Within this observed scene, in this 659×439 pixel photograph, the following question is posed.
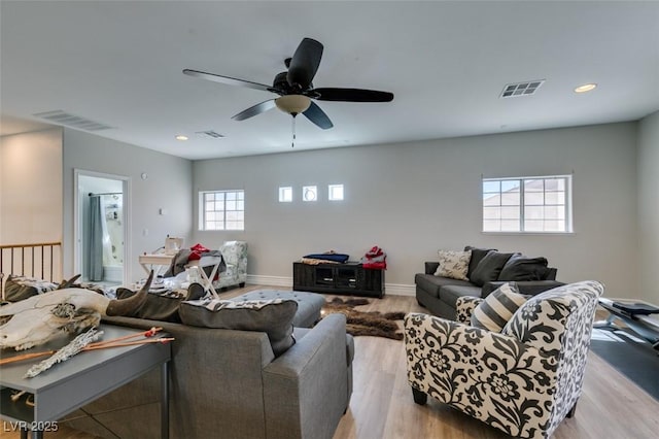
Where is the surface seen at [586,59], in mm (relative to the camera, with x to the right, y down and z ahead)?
(2251, -1403, 2584)

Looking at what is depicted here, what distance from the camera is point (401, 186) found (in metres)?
5.21

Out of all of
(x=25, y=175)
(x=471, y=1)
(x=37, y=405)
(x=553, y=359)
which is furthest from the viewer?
(x=25, y=175)

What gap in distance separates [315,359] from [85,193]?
7350 millimetres

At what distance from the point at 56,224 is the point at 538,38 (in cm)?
614

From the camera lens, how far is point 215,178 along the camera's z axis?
645 cm

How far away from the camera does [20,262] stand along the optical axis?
4477 millimetres

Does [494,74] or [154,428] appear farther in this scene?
[494,74]

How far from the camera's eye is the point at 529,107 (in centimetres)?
366

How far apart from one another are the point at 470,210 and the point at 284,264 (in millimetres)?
3540

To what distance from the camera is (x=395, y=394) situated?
221 cm

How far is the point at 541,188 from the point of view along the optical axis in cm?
465

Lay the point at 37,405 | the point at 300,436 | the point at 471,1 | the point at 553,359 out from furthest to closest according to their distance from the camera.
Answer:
1. the point at 471,1
2. the point at 553,359
3. the point at 300,436
4. the point at 37,405

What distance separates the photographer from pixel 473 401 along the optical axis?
5.75ft

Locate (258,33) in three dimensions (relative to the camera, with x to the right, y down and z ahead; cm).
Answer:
(-53, -140, 223)

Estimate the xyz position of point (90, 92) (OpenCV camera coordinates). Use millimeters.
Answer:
(-2603, -1383, 3207)

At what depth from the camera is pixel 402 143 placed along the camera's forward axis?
17.1ft

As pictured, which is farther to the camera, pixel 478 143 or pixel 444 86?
pixel 478 143

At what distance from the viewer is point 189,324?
1.46 metres

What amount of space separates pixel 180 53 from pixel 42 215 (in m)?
3.83

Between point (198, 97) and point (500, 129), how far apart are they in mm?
4273

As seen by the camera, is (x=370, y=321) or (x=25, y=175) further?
(x=25, y=175)

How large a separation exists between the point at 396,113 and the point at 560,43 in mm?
1773
